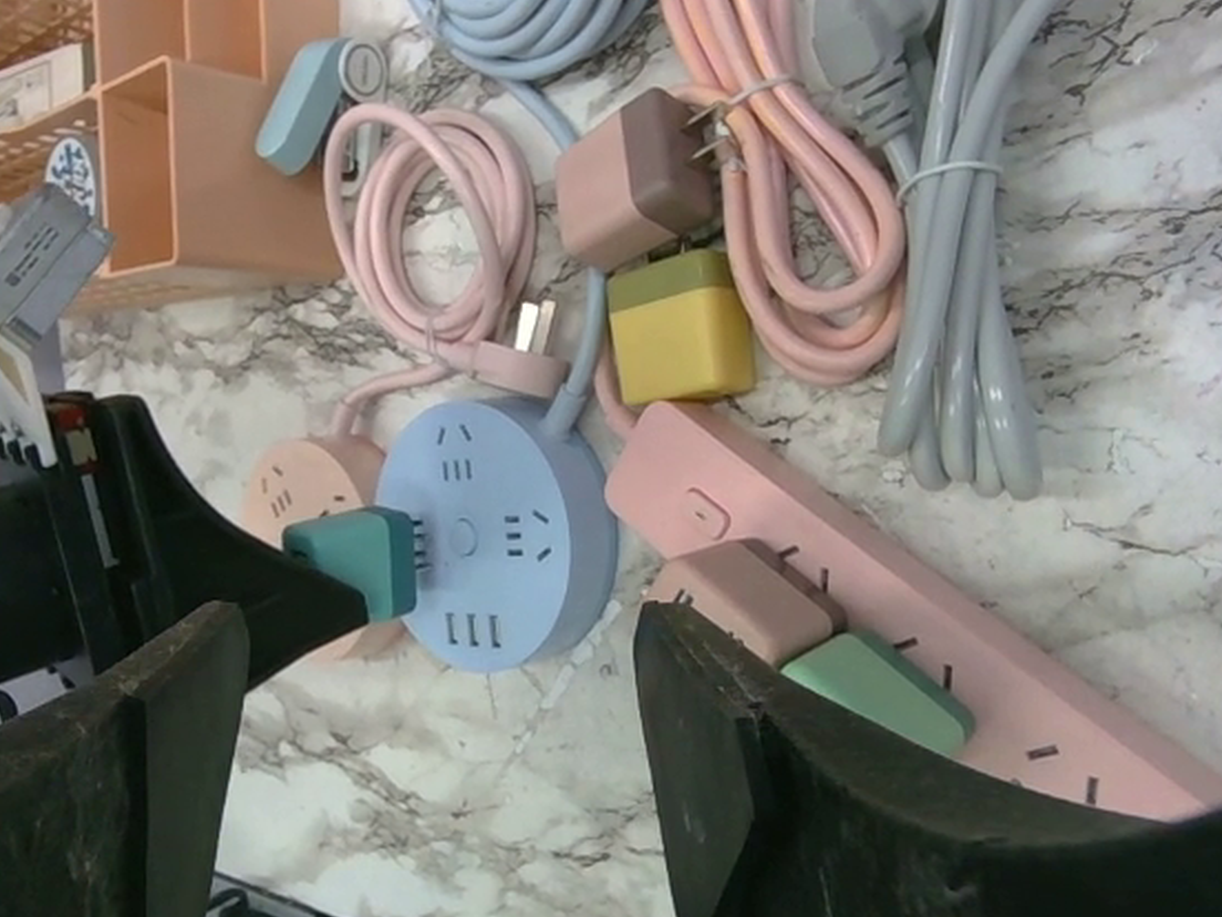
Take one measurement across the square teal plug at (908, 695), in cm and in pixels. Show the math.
True size ≈ 4.5 cm
Opposite edges: (814, 649), (973, 728)
Apparent size = √((973 - 814)² + (728 - 649)²) = 178 px
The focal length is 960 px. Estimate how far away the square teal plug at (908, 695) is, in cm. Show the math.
Distance = focal length × true size / apparent size = 960 × 4.5 / 178 = 24.3 cm
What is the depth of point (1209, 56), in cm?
22.9
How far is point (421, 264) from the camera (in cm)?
42.1
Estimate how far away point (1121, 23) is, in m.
0.241
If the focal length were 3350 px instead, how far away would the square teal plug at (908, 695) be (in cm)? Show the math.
Distance = focal length × true size / apparent size = 3350 × 4.5 / 178 = 84.7 cm
